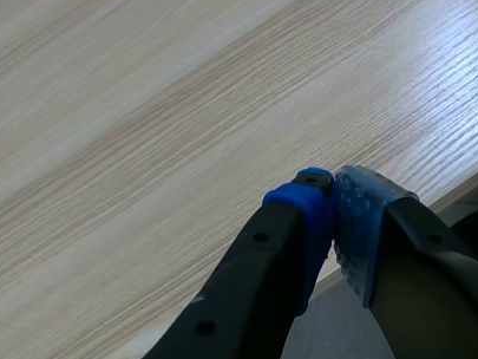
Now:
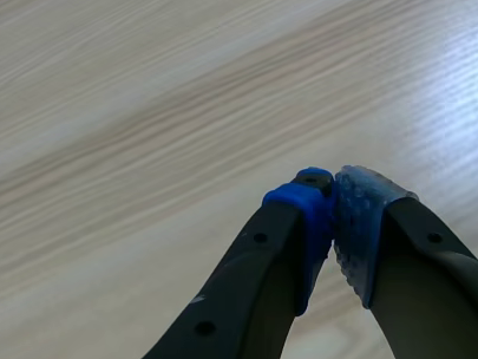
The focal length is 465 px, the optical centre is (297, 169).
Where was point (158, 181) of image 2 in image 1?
[108, 191]
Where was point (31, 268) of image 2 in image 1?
[19, 270]
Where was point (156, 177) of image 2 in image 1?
[106, 189]
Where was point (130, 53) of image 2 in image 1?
[86, 98]
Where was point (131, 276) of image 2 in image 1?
[90, 264]
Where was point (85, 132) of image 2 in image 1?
[55, 164]
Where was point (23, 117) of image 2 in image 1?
[9, 159]
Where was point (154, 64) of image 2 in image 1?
[103, 104]
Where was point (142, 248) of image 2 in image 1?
[97, 242]
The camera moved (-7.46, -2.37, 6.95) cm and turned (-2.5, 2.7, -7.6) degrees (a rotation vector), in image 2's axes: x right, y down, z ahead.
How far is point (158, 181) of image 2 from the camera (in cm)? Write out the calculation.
Match in image 1: (108, 191)
Lens distortion: small
Without the rotation = (108, 191) rotated by (2.5, -2.7, 7.6) degrees = (82, 144)
Disparity in x = 82 - 158 = -76 px
Pixels from centre = 82 - 297 = -215 px
Depth = (focal length × move right - pixels from centre × move ahead) / disparity = (465 × (-7.46) - (-215) × 6.95) / (-76) = (-3468.9 - (-1494.25)) / (-76) = -1974.65 / (-76) = 26.0 cm
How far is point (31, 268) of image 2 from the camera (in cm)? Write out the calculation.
Match in image 1: (19, 270)
Lens distortion: small
Without the rotation = (19, 270) rotated by (2.5, -2.7, 7.6) degrees = (-20, 212)
Disparity in y = 212 - 268 = -56 px
Pixels from centre = 212 - 169 = 43 px
Depth = (focal length × move down - pixels from centre × move ahead) / disparity = (465 × (-2.37) - 43 × 6.95) / (-56) = (-1102.05 - 298.85) / (-56) = -1400.9 / (-56) = 25.0 cm
